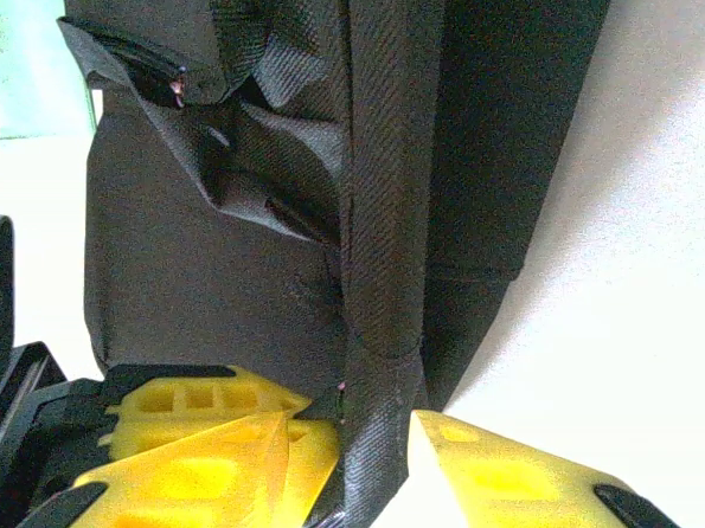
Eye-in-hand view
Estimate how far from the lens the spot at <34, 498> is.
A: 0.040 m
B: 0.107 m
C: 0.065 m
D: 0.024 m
B
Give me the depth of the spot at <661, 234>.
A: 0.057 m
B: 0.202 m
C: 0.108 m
C
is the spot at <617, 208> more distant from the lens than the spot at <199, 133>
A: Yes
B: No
B
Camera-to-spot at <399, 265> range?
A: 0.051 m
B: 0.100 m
B
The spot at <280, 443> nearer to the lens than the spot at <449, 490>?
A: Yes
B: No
B
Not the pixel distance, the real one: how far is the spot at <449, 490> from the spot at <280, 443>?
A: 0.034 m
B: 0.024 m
A
